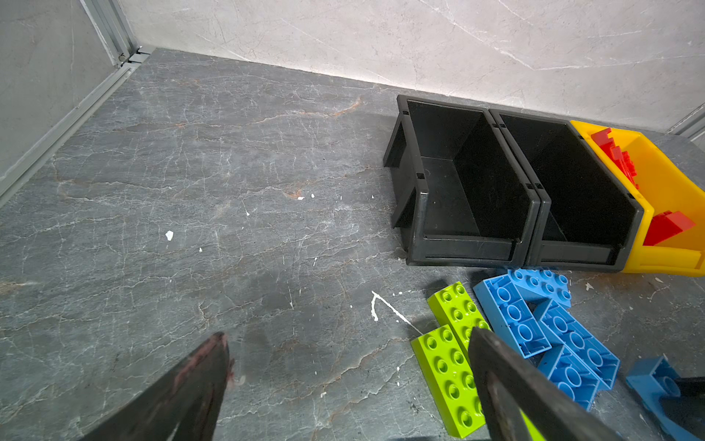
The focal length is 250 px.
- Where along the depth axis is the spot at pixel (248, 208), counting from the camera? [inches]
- 10.5in
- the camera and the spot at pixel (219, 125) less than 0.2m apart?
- no
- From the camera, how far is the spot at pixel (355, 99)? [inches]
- 16.6in
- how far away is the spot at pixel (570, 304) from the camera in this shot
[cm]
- 24.9cm
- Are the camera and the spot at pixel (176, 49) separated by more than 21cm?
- yes
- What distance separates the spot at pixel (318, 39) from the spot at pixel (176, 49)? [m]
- 0.256m
